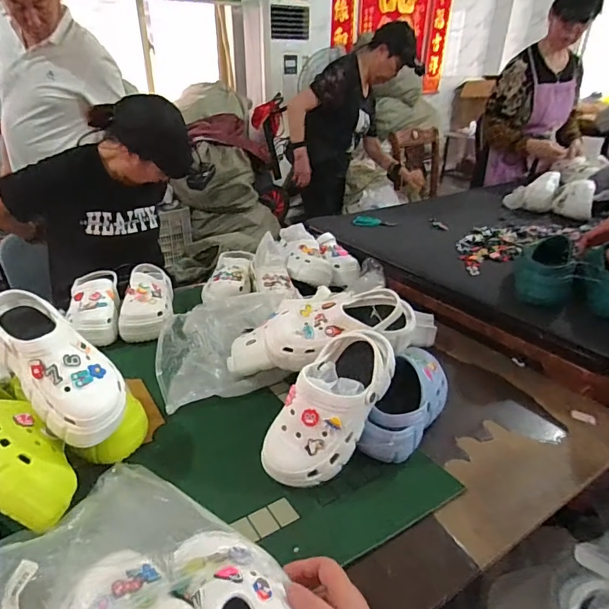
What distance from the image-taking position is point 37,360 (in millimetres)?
533

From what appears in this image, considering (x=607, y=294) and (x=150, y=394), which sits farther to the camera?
(x=607, y=294)

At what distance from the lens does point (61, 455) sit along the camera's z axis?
0.56 m

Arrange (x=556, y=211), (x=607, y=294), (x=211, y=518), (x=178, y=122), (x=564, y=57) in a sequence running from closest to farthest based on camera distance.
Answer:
(x=211, y=518)
(x=607, y=294)
(x=178, y=122)
(x=556, y=211)
(x=564, y=57)

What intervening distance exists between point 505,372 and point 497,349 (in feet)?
0.18

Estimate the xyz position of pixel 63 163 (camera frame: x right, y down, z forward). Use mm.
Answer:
(-674, -392, 1176)

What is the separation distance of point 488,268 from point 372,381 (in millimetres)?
695

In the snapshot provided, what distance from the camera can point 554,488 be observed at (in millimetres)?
653

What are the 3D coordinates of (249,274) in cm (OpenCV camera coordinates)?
(-16.1, -8.4, 123.3)

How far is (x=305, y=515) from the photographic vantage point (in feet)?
1.93

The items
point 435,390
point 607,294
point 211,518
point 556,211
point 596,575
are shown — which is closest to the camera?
point 211,518

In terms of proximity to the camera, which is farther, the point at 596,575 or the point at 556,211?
the point at 556,211

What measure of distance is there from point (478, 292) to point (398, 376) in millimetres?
497

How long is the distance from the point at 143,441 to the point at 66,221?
0.88 meters

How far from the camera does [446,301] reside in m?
1.15

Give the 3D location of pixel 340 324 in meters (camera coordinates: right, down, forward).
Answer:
(0.056, 0.034, 0.702)

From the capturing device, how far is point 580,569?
0.64 meters

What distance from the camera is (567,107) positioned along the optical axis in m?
2.38

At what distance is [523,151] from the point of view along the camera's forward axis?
2347 mm

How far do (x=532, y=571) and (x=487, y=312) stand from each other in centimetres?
56.1

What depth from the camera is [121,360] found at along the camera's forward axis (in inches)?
36.01

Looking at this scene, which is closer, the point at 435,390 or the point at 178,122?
the point at 435,390

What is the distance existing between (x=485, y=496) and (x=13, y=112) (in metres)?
1.86
